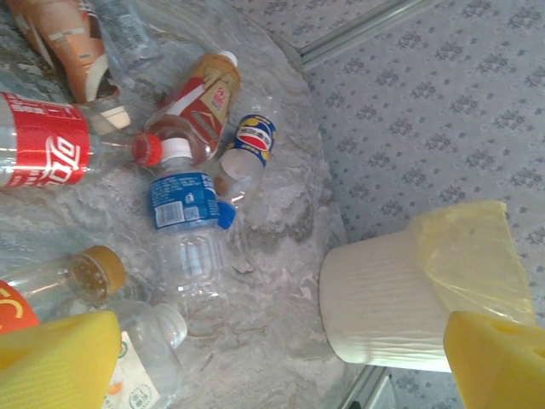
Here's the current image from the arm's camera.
With only rightward moves allowed in the camera's view, which of the blue-capped bottle near (239, 172) or the red-labelled bottle near (54, 144) should be moved to close the gap between them? Format: JSON
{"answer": "the red-labelled bottle"}
With a horizontal ruler's zero at the left edge of the photo, which has the larger reading, the red-labelled bottle near (54, 144) or the white cap near (174, 146)? Format: JSON
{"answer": "the white cap"}
Is the claim 'the red-labelled bottle near (54, 144) is nearer the camera than the white cap near (174, 146)' true? Format: JSON
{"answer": "yes"}
